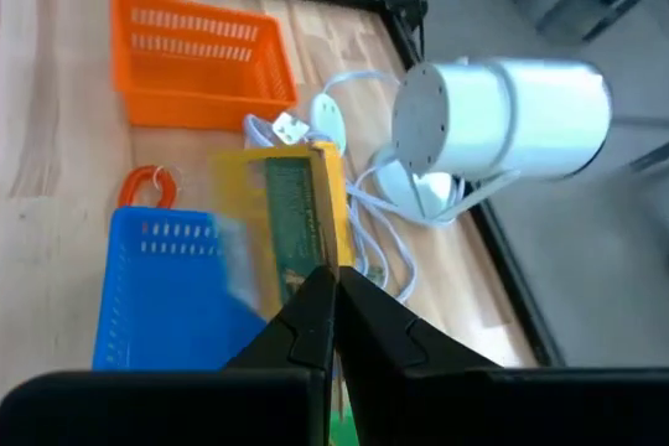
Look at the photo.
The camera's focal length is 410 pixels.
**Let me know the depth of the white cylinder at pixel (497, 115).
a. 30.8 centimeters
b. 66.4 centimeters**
a

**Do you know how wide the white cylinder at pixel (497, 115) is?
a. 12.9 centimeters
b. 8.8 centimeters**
b

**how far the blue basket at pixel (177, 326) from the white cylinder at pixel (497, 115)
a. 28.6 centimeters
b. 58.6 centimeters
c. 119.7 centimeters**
a

